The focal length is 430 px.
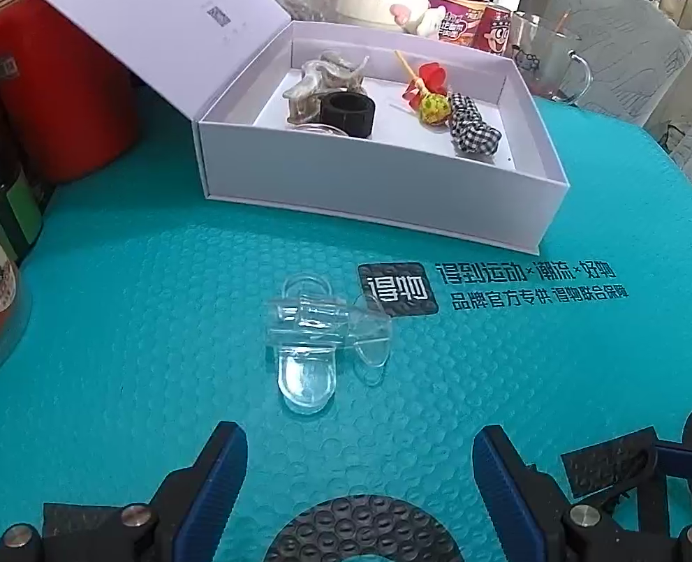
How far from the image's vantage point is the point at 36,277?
21.6 centimetres

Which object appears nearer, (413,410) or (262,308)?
(413,410)

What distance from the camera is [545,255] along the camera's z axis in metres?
0.27

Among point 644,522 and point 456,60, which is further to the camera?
point 456,60

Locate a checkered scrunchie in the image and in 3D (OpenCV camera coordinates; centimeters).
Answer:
(470, 124), at (9.3, -12.0, 30.0)

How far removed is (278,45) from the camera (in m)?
0.34

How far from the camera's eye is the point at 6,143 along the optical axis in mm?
202

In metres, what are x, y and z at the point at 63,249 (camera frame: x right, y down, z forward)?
(-0.181, -0.024, 0.233)

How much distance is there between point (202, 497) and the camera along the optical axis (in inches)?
3.12

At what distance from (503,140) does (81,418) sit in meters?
0.37

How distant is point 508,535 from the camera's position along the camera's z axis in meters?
0.08

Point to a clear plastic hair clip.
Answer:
[319,344]

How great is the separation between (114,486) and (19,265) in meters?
0.17

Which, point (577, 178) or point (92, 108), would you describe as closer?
point (92, 108)

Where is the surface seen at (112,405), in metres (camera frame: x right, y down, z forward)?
(-0.108, 0.055, 0.170)

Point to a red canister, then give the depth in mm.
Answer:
[56,90], 225 mm

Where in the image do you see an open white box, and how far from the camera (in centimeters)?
(378,186), 24.7 centimeters

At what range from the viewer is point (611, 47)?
0.65 metres

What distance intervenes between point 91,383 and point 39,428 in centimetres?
3.6

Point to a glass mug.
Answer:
[549,61]

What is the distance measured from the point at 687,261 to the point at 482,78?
0.26 m

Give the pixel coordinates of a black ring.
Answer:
[348, 114]

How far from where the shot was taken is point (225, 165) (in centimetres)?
24.9
